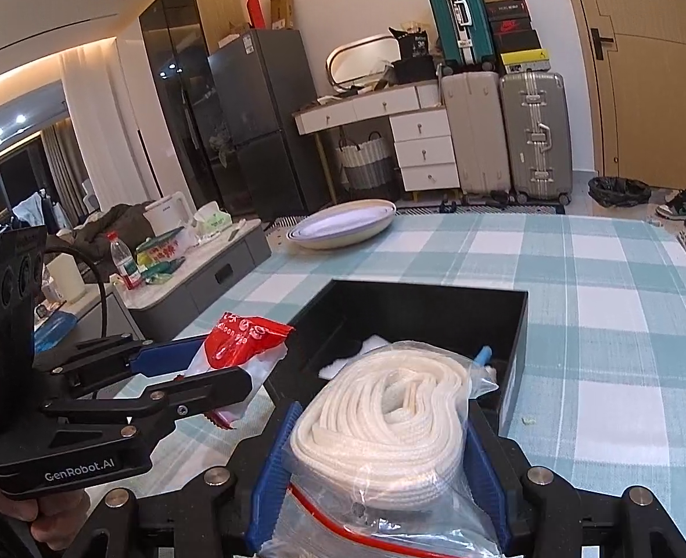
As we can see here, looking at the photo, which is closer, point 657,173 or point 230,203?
point 657,173

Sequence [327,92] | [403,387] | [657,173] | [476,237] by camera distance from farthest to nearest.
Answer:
[327,92]
[657,173]
[476,237]
[403,387]

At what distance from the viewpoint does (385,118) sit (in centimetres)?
227.2

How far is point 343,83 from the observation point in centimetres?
230.3

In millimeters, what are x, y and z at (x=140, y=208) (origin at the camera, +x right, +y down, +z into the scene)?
(-1228, -455, 1890)

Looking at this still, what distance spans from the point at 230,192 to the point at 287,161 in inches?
31.78

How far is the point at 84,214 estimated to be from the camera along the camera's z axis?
10.708 feet

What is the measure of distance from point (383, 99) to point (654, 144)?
1.767 metres

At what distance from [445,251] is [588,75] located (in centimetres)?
211.6

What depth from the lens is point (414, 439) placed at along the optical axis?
90 millimetres

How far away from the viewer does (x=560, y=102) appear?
139.0 centimetres

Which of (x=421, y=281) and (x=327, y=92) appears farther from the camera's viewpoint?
(x=327, y=92)

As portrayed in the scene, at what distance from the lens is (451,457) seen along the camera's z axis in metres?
0.085

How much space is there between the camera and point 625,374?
0.220 metres

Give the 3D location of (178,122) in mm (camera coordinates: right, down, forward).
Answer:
(-1508, -1439, 2772)

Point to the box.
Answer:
[361, 354]

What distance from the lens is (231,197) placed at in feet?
9.713

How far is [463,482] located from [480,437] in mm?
15
